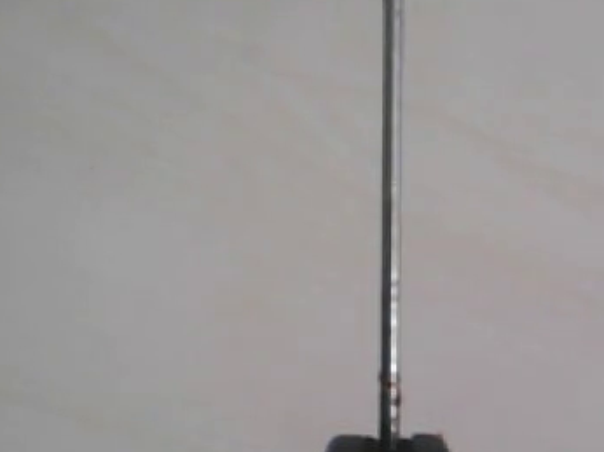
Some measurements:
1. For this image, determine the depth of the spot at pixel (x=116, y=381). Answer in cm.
Approximately 28.1 cm.
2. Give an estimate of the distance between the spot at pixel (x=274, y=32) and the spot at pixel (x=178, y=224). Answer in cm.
Approximately 6.8 cm.
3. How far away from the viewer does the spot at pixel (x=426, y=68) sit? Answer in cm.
Approximately 27.1 cm.
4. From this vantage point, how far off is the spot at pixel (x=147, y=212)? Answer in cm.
Approximately 28.1 cm.
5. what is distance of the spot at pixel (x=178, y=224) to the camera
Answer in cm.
Approximately 28.0 cm.
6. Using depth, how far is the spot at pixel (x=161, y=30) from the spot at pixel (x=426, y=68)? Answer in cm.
Approximately 8.5 cm.
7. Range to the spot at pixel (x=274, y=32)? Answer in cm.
Approximately 27.7 cm.
